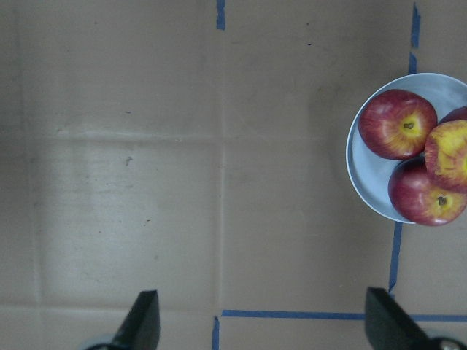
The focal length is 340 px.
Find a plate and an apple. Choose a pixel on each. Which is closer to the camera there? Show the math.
Plate: at (370, 170), depth ≈ 42.8 cm
Apple: at (398, 119), depth ≈ 35.3 cm
Comparison: 35.3 < 42.8
Answer: apple
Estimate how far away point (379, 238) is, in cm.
44.8
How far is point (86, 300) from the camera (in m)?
0.464
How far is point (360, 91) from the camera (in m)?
0.419
